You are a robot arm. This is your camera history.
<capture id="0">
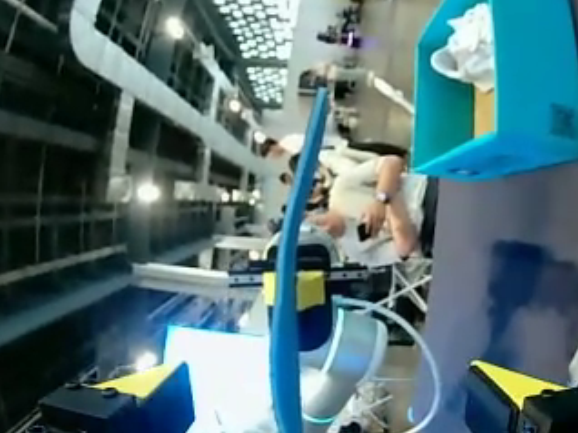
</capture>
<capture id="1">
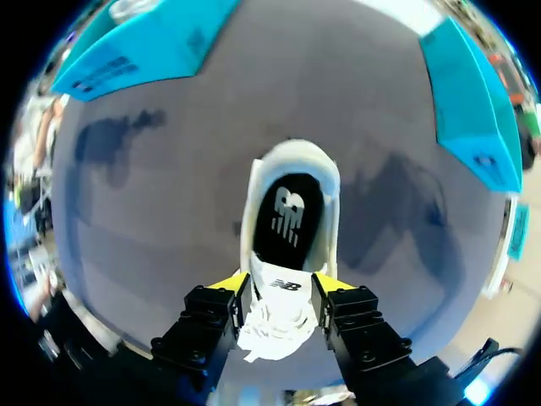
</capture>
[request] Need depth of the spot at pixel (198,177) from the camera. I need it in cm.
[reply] 20 cm
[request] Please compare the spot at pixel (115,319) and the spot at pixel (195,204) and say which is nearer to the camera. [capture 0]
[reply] the spot at pixel (115,319)
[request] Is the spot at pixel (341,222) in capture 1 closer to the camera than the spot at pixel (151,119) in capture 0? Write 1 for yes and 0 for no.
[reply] 1
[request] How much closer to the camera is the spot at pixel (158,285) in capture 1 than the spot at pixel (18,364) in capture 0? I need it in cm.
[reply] 397 cm
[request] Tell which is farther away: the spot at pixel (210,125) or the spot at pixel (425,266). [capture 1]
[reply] the spot at pixel (425,266)
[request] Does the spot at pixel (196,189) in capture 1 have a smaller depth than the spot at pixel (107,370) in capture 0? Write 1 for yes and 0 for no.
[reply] 1
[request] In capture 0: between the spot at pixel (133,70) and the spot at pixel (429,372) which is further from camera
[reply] the spot at pixel (133,70)
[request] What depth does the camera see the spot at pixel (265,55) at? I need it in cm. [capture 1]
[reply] 18 cm
